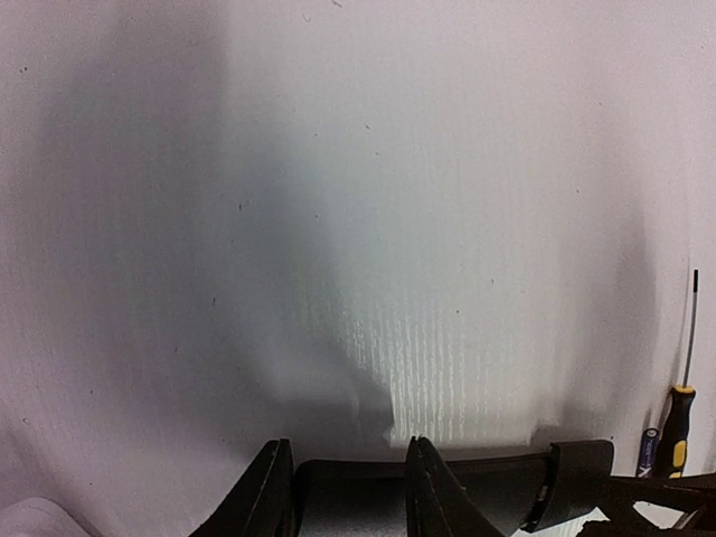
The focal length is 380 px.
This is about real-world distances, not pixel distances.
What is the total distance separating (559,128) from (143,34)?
14.1 centimetres

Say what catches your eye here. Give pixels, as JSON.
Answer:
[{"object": "screwdriver", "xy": [674, 425]}]

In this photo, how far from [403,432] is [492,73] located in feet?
0.393

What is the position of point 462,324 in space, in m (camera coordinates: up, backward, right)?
(-0.019, -0.112, 0.035)

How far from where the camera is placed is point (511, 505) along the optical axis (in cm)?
10.9

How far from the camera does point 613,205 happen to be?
137 mm

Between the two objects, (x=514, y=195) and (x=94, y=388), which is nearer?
(x=94, y=388)

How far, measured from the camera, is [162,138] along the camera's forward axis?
8.2 cm

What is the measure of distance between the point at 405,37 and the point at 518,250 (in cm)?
7.7

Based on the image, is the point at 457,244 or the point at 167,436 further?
the point at 457,244

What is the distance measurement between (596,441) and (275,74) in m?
0.189

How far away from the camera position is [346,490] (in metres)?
0.091

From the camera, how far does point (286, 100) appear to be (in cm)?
9.1

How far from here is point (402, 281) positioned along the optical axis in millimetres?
104

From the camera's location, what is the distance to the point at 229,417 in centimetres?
9.1

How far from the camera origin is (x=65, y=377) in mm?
76

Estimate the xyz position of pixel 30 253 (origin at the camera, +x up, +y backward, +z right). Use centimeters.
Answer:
(0.2, -7.2, -7.8)
